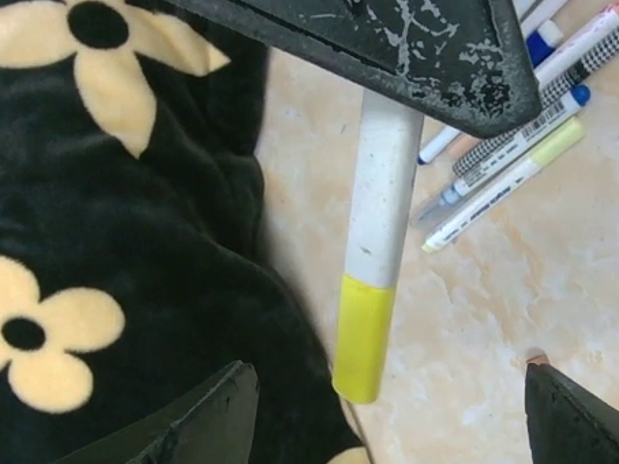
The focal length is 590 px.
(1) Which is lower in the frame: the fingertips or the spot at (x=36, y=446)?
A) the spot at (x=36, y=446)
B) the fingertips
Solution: A)
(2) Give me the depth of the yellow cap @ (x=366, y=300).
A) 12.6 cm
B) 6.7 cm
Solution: A)
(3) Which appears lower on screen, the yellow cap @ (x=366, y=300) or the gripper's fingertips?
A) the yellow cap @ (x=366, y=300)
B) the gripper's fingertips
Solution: B)
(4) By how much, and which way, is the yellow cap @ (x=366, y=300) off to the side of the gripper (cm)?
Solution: Left 0.5 cm.
